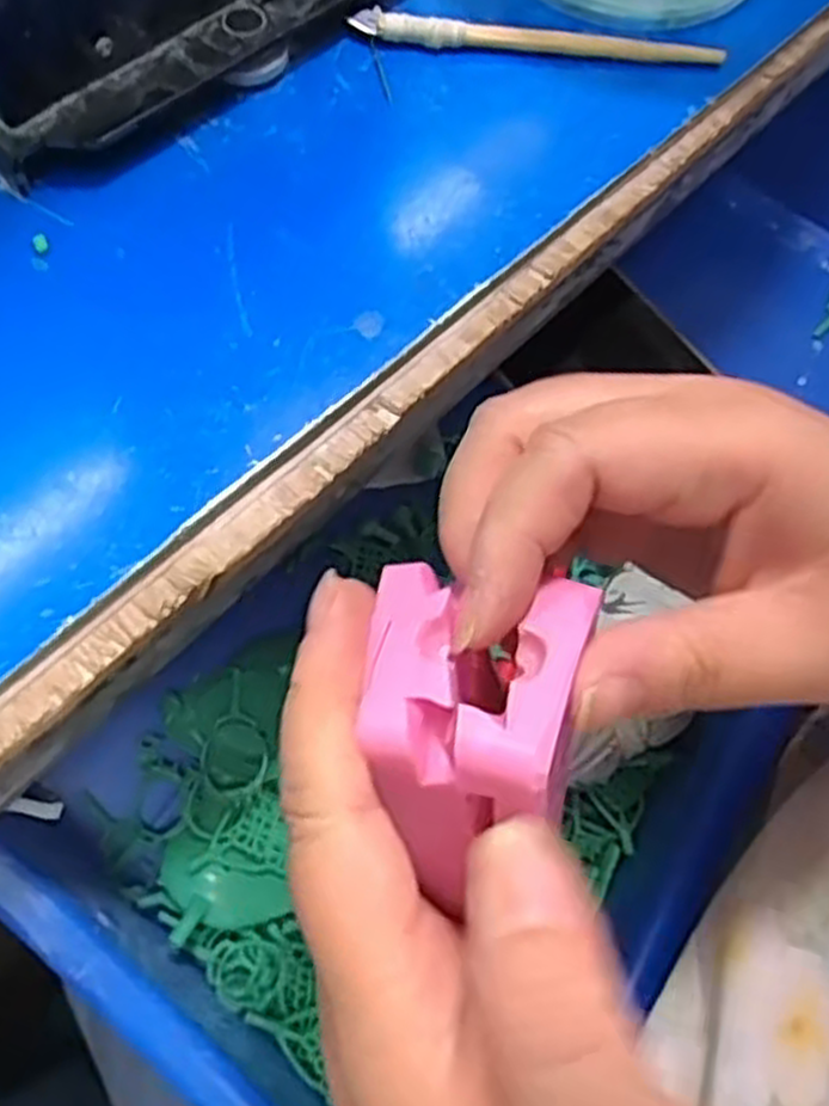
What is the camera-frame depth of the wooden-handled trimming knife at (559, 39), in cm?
28.2
